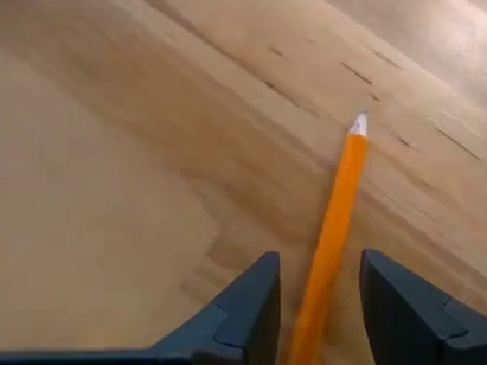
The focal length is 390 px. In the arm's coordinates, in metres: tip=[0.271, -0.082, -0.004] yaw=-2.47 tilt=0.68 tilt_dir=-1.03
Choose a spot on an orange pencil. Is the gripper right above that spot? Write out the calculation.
Orange pencil: at (337, 211)
Spot straight below the gripper: (312, 269)
Offset right in the picture ≈ 0.009 m
Offset up in the picture ≈ 0.019 m
Picture right, in the arm's axes = (cos(yaw), sin(yaw)) = (cos(-2.47), sin(-2.47)) = (-0.783, -0.622)
Picture up, in the arm's axes = (-sin(yaw), cos(yaw)) = (0.622, -0.783)
Move = offset right · picture right + offset up · picture up = 0.009 · (-0.783, -0.622) + 0.019 · (0.622, -0.783) = (0.005, -0.020) m
Target = tip + move = (0.271, -0.082) + (0.005, -0.020) = (0.276, -0.102) m
Length of the move = √(0.005² + (-0.020)²) = 0.021 m
Lined up (within 0.02 m)? 0.021 ≥ 0.02, so no
